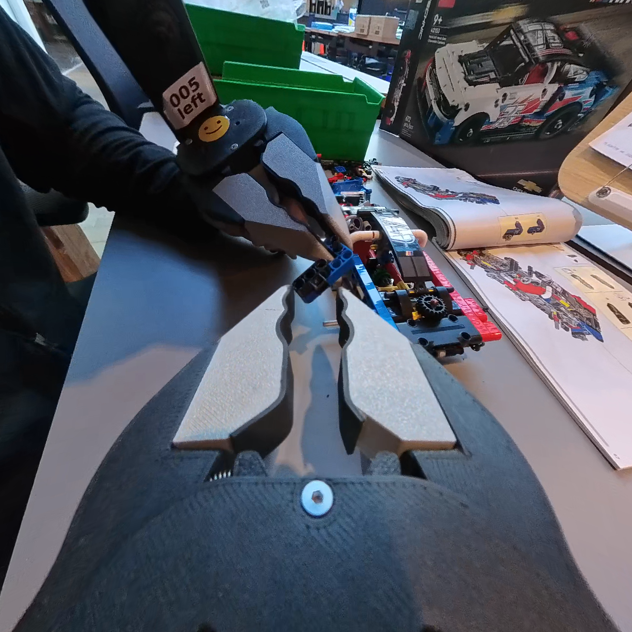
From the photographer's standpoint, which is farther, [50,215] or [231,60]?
[231,60]

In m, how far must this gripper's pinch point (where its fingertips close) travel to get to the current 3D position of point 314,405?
0.083

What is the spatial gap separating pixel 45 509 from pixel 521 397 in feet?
1.010

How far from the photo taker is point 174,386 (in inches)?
3.04

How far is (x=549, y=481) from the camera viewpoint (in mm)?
167

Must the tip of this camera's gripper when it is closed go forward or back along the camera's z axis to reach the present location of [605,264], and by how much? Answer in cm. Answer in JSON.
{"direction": "forward", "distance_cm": 19.9}

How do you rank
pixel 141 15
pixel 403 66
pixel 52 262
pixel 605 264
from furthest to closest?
pixel 403 66
pixel 605 264
pixel 52 262
pixel 141 15

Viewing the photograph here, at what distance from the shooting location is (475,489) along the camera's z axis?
55 mm

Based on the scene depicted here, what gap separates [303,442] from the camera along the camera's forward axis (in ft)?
0.553

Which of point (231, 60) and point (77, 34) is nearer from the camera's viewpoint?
point (231, 60)

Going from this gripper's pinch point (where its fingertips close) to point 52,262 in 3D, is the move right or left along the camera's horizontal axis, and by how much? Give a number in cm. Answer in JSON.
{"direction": "left", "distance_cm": 23.5}

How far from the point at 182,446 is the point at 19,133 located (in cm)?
36.0

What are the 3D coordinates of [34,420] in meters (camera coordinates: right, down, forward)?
(-0.191, 0.071, 0.180)

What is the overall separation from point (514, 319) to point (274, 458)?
0.826ft

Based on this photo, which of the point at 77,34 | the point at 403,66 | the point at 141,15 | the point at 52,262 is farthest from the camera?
the point at 77,34

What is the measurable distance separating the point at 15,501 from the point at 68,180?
292 mm

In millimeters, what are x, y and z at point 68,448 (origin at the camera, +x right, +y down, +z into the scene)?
(-143, 77, 154)

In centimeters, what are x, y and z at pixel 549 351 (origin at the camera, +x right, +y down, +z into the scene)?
(20.7, 3.2, 23.5)

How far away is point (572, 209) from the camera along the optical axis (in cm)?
34.4

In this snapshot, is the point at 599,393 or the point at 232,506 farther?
the point at 599,393

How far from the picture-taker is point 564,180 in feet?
1.156

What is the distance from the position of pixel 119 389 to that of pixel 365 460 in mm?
169

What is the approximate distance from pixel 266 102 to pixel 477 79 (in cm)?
38.8

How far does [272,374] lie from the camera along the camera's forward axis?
8.2 cm

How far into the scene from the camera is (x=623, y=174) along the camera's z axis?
31.0cm

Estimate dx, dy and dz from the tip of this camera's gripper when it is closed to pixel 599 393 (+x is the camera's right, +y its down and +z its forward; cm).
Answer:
(22.6, 7.6, 5.8)

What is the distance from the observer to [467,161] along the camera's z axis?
1.750ft
